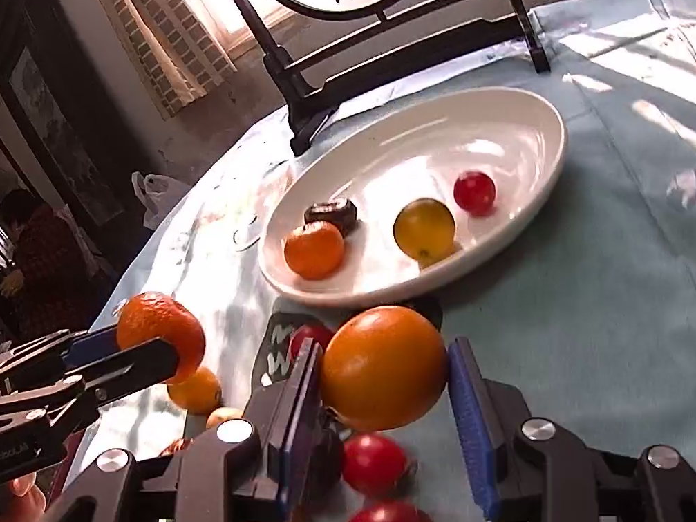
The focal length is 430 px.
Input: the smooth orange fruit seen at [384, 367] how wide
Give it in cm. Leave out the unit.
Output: 3.7
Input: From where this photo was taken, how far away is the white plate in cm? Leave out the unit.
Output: 33.8
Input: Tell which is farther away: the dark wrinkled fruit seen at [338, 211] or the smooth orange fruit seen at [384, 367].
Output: dark wrinkled fruit
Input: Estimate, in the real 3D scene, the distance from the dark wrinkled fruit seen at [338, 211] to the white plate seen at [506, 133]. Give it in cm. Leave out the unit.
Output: 15.4
